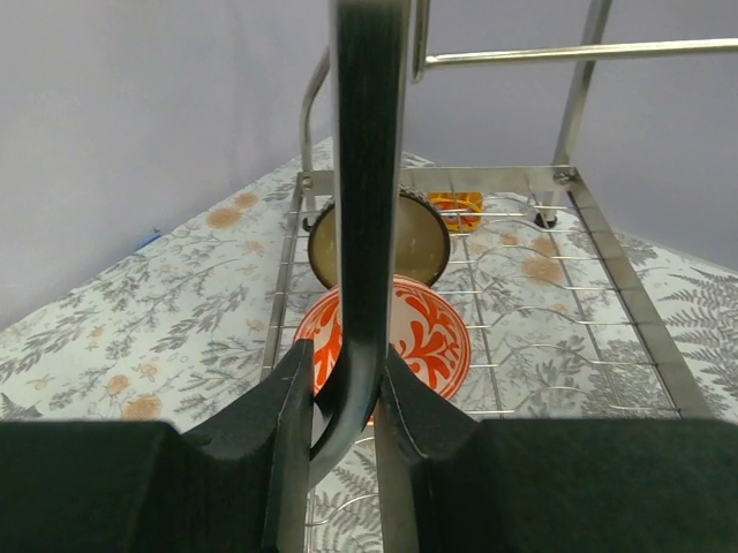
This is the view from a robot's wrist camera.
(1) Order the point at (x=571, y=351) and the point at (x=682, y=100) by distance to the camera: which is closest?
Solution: The point at (x=571, y=351).
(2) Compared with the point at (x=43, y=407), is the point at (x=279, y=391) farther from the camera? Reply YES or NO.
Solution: NO
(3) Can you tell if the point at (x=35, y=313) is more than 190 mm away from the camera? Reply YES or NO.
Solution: YES
